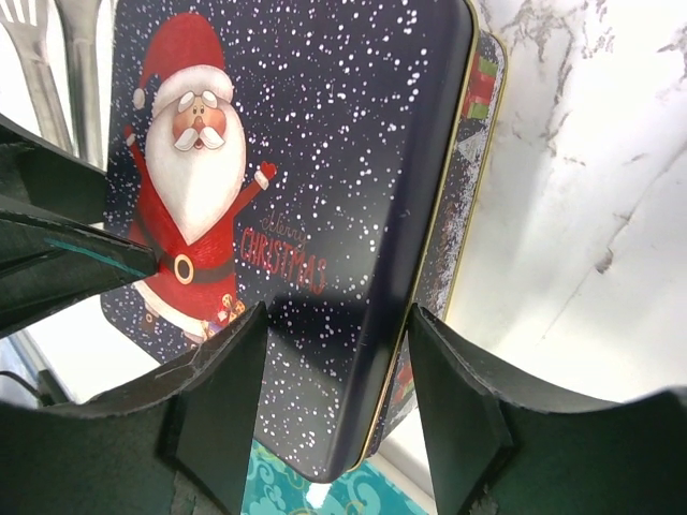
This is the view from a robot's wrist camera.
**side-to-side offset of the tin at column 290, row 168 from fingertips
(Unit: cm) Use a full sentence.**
Measured left/right from the fingertips, the tin at column 290, row 168 sits 1.5 centimetres left.

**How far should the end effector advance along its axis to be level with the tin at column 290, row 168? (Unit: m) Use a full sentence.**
The forward distance from the fingertips along the tool axis to the tin at column 290, row 168 is 0.032 metres.

